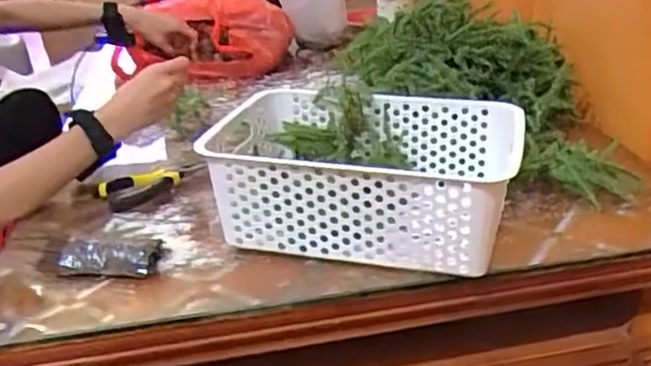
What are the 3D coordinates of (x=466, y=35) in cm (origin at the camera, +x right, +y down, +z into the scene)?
(21.7, -22.6, 100.1)

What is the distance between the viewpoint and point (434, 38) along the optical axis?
0.99 metres

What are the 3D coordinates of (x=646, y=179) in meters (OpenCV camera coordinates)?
(0.412, -0.004, 0.830)

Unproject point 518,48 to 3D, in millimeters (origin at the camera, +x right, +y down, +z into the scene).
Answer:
(293, -203, 987)

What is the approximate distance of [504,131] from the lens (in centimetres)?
74.8

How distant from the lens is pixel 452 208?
60.0cm

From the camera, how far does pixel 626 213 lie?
29.39 inches

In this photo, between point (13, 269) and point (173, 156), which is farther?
point (173, 156)

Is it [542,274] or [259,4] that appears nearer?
[542,274]

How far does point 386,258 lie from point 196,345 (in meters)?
0.20

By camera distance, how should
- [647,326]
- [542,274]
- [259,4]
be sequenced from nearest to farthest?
[542,274], [647,326], [259,4]

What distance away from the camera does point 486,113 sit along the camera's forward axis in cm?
74.9

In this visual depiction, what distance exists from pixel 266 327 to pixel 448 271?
18.1 cm

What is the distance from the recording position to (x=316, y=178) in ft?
2.03

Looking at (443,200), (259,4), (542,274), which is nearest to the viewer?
(443,200)

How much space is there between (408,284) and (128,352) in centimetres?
26.5

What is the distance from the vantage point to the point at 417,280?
0.64 metres

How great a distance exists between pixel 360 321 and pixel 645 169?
468 mm

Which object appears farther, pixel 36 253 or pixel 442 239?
pixel 36 253

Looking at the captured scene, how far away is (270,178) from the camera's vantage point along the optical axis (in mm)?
638

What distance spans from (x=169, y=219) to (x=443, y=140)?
1.091 feet

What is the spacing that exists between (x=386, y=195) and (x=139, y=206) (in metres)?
0.33

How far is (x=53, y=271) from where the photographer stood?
0.67 meters
